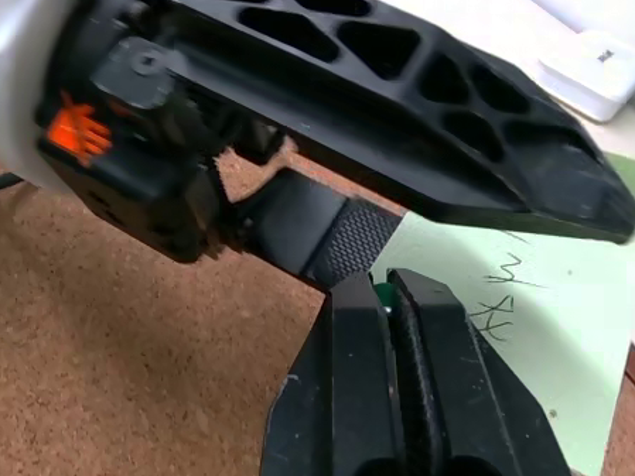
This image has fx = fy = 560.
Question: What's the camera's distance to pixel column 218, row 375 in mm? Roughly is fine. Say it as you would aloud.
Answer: one hundred eighty-eight millimetres

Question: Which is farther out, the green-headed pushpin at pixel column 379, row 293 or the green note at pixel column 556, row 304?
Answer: the green note

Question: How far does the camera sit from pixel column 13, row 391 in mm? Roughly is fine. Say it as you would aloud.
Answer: one hundred sixty-five millimetres

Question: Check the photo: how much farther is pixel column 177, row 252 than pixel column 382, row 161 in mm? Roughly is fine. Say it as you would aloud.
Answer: thirty-six millimetres

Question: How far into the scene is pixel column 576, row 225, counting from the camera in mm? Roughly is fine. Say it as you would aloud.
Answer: eighty-three millimetres

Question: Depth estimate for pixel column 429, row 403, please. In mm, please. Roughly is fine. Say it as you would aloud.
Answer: sixty-four millimetres

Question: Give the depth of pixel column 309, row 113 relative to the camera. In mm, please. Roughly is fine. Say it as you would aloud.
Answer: eighty-eight millimetres

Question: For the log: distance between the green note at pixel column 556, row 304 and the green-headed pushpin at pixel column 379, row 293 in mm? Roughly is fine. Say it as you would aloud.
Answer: fifty-six millimetres

